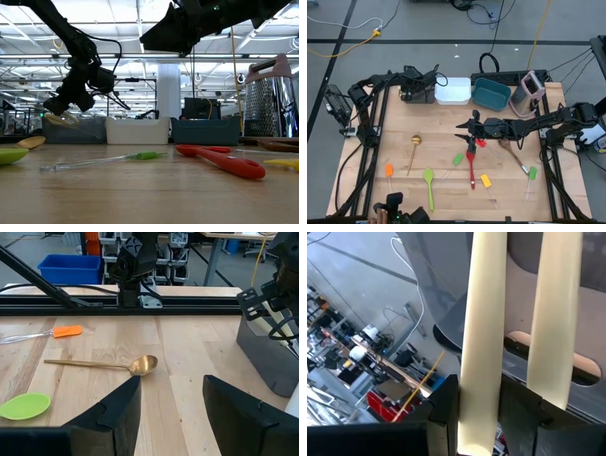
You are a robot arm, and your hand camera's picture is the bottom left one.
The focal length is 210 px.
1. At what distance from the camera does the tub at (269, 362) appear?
369 millimetres.
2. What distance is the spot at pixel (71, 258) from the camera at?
2144 millimetres.
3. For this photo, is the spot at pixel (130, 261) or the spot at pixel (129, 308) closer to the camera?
The spot at pixel (130, 261).
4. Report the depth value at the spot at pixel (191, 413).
324 millimetres.
